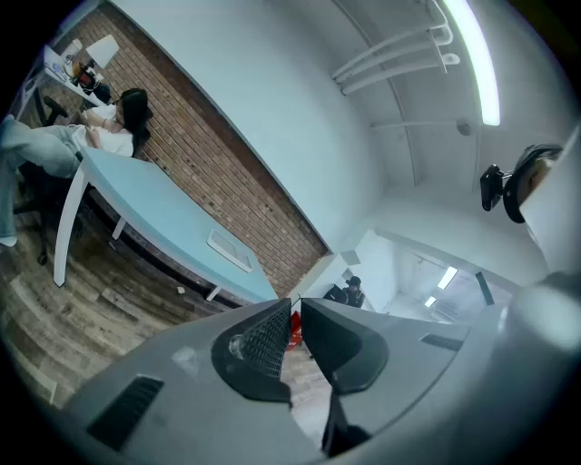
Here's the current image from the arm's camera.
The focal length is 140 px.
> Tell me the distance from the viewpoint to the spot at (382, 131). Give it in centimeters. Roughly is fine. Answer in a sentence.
The spot at (382, 131) has a depth from the camera of 147 cm.
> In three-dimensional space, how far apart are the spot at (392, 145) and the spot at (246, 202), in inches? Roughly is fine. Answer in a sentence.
The spot at (392, 145) and the spot at (246, 202) are 85 in apart.
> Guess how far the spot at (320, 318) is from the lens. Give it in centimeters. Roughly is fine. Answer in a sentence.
From the viewpoint of this photo, the spot at (320, 318) is 8 cm away.
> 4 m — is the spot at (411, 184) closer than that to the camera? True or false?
True.
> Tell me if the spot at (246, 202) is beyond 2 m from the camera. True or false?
False.
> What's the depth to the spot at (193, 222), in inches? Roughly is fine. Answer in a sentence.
From where the picture was taken, the spot at (193, 222) is about 27 in away.
